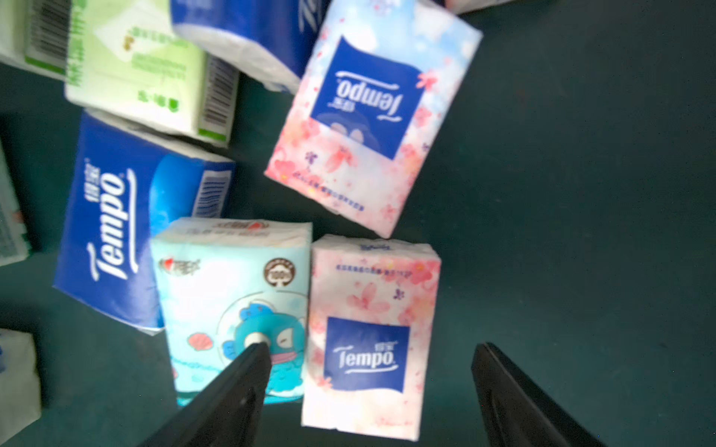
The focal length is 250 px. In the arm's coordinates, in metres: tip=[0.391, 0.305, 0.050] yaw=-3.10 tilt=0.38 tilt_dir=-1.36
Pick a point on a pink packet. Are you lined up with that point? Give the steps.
Pink packet: pixel (371, 294)
Going straight down, the gripper lands at: (374, 352)
Gap right in the picture ≈ -0.001 m
Gap up in the picture ≈ 0.023 m
Picture right, in the arm's axes = (cos(yaw), sin(yaw)) = (cos(-3.10), sin(-3.10)) = (-0.999, -0.042)
Picture up, in the arm's axes = (-sin(yaw), cos(yaw)) = (0.042, -0.999)
Move = gap right · picture right + gap up · picture up = -0.001 · (-0.999, -0.042) + 0.023 · (0.042, -0.999) = (0.002, -0.023) m
Goal = tip + move = (0.391, 0.305) + (0.002, -0.023) = (0.393, 0.282) m
Distance to move = √(0.002² + (-0.023)²) = 0.023 m
Lined up (within 0.02 m)? 0.023 ≥ 0.02, so no
